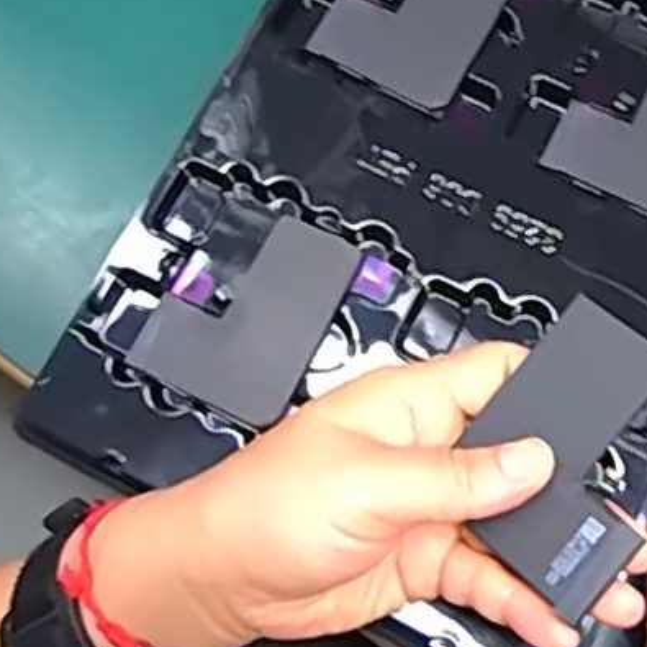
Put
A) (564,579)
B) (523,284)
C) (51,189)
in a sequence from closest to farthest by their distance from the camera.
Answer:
(564,579), (523,284), (51,189)

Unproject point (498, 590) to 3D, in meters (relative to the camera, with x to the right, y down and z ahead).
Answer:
(0.052, 0.079, 0.282)

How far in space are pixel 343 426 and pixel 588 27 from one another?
7.83 inches

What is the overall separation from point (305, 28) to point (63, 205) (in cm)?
14.1

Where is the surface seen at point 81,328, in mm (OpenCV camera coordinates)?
(-87, 2, 354)

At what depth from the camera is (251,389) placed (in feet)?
1.147

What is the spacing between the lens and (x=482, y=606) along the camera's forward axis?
0.938 ft

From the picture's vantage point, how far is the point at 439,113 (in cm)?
36.9

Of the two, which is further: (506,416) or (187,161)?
(187,161)

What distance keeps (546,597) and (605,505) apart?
0.031m

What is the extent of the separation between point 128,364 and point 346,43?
150mm

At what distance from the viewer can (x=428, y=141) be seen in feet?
1.186

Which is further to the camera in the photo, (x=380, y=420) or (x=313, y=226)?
(x=313, y=226)

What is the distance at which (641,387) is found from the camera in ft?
0.901

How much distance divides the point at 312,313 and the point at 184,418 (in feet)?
0.192

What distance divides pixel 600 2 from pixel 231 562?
260mm

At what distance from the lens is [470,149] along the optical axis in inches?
14.17

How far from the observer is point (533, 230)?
0.345m

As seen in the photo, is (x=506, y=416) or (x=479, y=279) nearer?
(x=506, y=416)

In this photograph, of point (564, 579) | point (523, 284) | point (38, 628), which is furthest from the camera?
point (523, 284)

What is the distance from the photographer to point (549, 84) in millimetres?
361

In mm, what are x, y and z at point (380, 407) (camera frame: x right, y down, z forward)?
(17, 25, 285)

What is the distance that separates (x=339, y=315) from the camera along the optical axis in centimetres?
34.8
